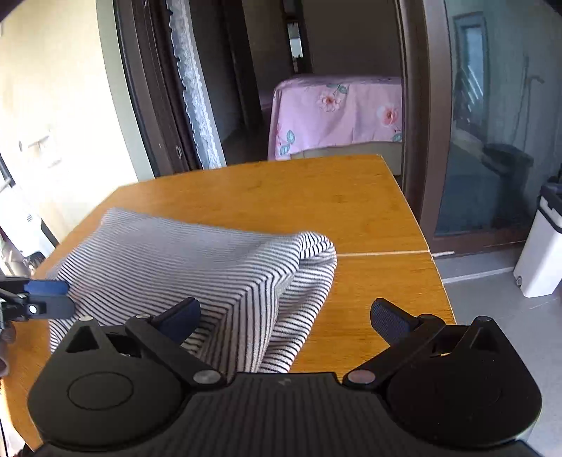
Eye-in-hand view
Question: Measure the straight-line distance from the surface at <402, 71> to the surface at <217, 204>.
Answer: 64.6 cm

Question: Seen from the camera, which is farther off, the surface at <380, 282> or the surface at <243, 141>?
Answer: the surface at <243, 141>

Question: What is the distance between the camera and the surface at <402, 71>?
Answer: 58.5 cm

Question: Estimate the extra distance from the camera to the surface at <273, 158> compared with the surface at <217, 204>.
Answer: 92.8 cm

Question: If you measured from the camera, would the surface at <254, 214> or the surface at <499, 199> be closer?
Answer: the surface at <254, 214>

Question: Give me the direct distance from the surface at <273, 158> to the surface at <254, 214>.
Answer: 103.9 cm

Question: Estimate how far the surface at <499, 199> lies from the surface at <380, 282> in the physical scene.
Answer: 103.2 cm

